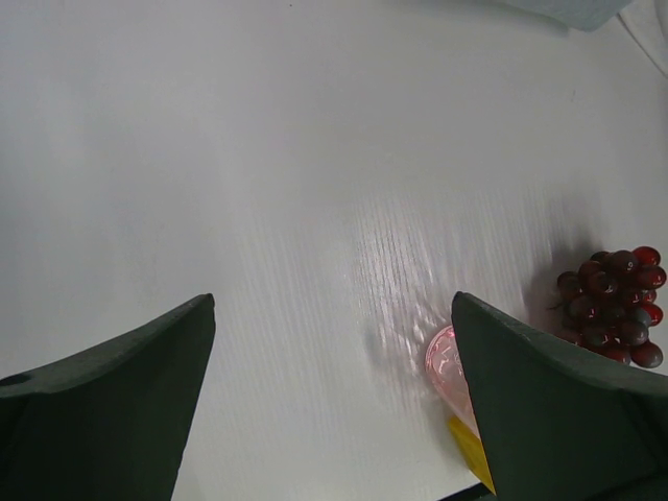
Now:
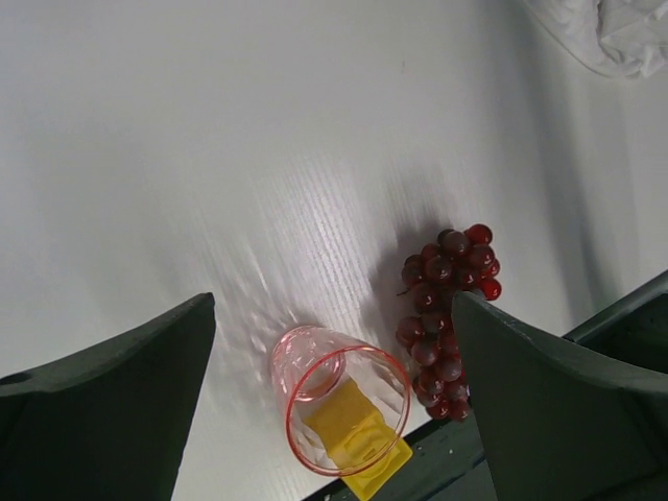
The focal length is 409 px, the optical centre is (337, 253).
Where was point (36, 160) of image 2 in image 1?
[269, 139]
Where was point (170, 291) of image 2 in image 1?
[352, 270]
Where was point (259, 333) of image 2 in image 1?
[421, 323]
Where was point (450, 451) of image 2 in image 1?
hidden
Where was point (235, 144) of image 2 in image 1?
[424, 147]
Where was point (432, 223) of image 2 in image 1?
[585, 243]
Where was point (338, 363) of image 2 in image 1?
hidden
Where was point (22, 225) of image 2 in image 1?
[249, 192]
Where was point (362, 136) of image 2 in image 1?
[531, 153]
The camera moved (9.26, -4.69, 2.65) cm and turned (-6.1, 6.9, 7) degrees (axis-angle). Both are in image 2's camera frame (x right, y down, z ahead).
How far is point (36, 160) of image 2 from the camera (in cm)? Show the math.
Match in image 1: (269, 139)
Lens distortion: small
Without the rotation = (269, 139) rotated by (6.1, -6.9, -7) degrees = (196, 99)
Shift in x = 196 - 36 = 160 px
Pixels from centre = 196 - 337 = -141 px
Depth = (focal length * move right - pixels from centre * move ahead) / shift = (409 * 9.26 - (-141) * 2.65) / 160 = (3787.34 - (-373.65)) / 160 = 4160.99 / 160 = 26.0 cm
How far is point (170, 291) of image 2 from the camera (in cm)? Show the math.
Match in image 1: (352, 270)
Lens distortion: small
Without the rotation = (352, 270) rotated by (6.1, -6.9, -7) degrees = (302, 228)
Shift in x = 302 - 170 = 132 px
Pixels from centre = 302 - 337 = -35 px
Depth = (focal length * move right - pixels from centre * move ahead) / shift = (409 * 9.26 - (-35) * 2.65) / 132 = (3787.34 - (-92.75)) / 132 = 3880.09 / 132 = 29.4 cm
